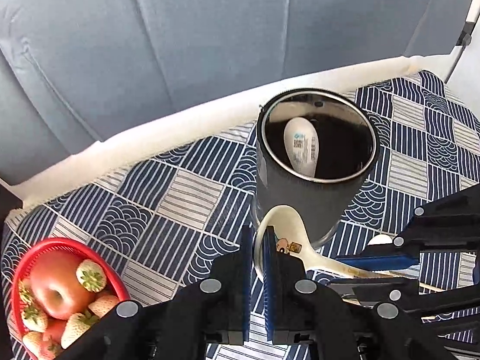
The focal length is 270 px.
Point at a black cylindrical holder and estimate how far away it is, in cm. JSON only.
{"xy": [348, 141], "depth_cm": 25.2}
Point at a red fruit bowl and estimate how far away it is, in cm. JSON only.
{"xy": [50, 244], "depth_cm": 22.4}
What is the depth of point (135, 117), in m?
0.397
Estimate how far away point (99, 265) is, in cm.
22.3
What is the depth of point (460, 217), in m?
0.134
